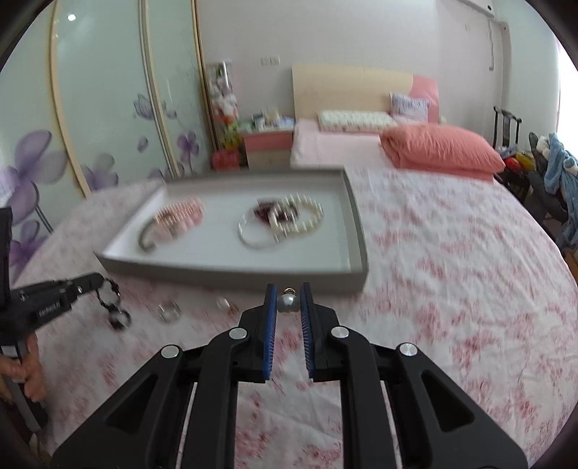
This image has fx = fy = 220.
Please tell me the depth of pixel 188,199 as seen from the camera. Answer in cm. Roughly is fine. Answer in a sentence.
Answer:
That's 35 centimetres.
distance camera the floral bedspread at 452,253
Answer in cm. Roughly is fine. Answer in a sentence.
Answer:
It's about 21 centimetres away.
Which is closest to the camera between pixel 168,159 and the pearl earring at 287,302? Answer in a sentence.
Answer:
The pearl earring at 287,302 is in front.
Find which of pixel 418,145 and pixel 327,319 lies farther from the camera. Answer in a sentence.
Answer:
Pixel 418,145 is the more distant one.
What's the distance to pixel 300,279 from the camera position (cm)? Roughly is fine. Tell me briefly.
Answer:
18 centimetres or so.
